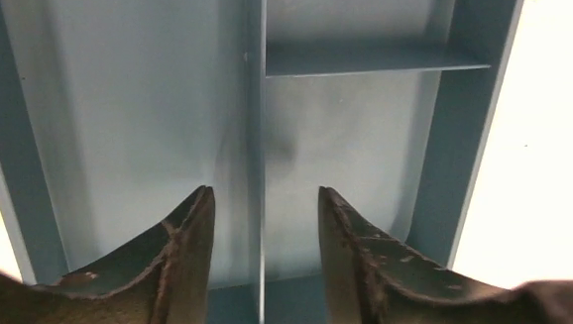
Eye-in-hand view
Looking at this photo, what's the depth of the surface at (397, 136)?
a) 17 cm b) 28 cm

a

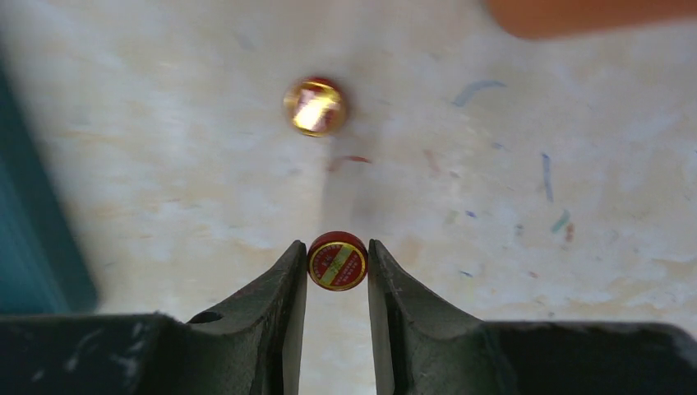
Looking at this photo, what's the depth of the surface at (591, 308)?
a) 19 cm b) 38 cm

a

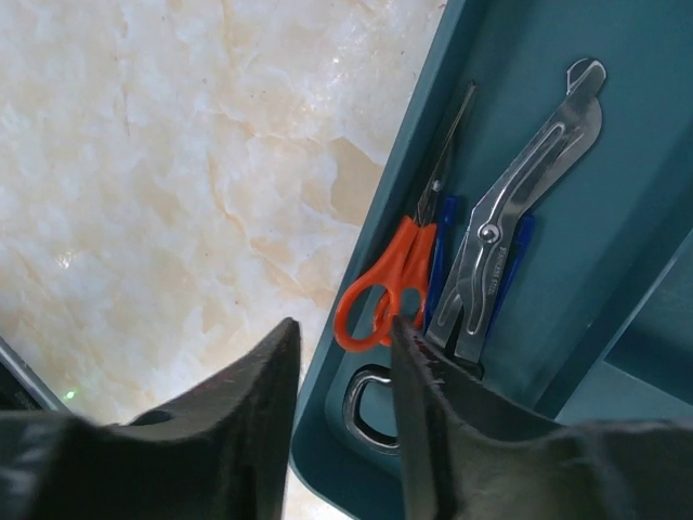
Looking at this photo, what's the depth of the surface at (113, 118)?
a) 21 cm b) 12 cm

a

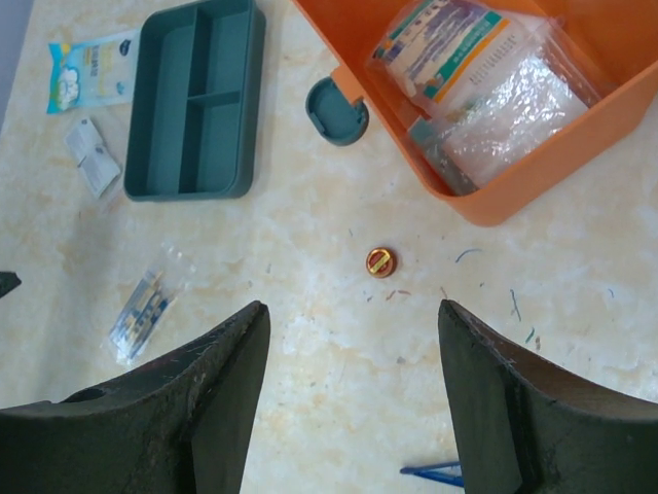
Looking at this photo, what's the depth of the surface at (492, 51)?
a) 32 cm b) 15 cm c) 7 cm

a

